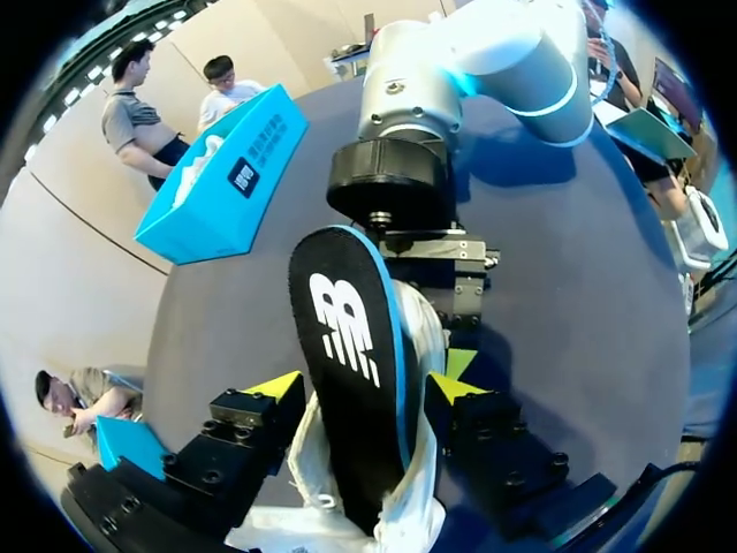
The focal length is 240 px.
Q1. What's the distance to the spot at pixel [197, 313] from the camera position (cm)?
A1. 35.3 centimetres.

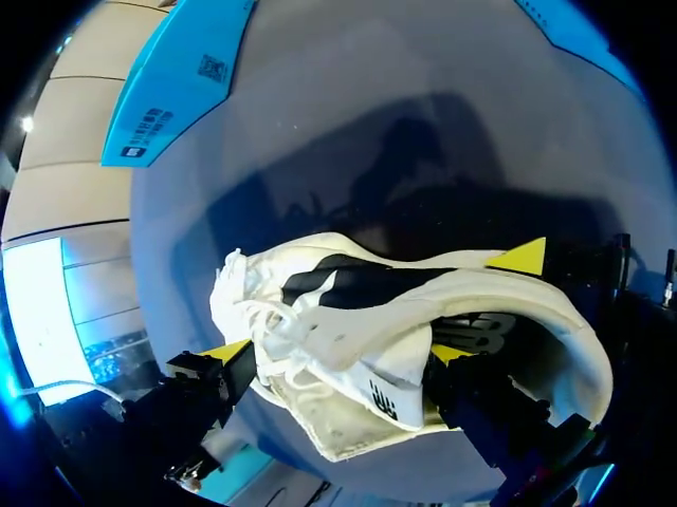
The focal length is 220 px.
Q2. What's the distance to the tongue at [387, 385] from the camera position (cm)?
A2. 7.4 centimetres.

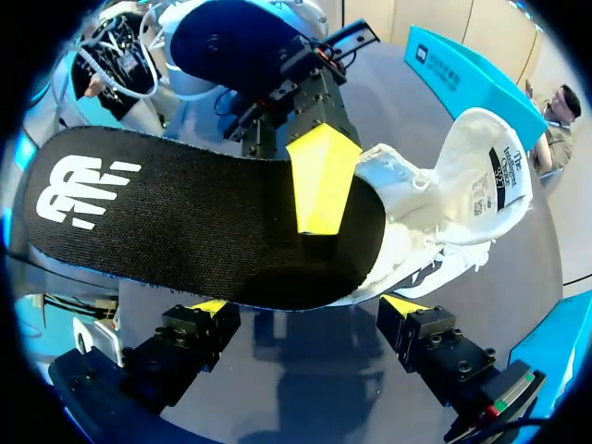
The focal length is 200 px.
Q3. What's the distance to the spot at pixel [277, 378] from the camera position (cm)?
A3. 16.1 centimetres.

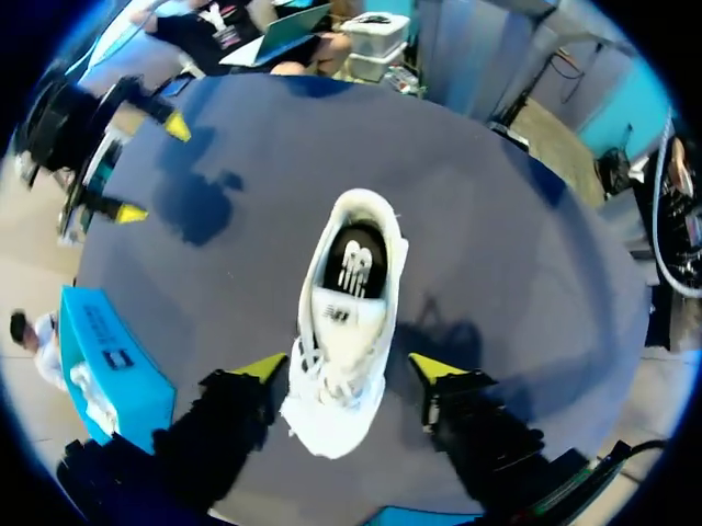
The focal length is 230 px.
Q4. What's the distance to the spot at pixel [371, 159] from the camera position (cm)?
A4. 30.0 centimetres.

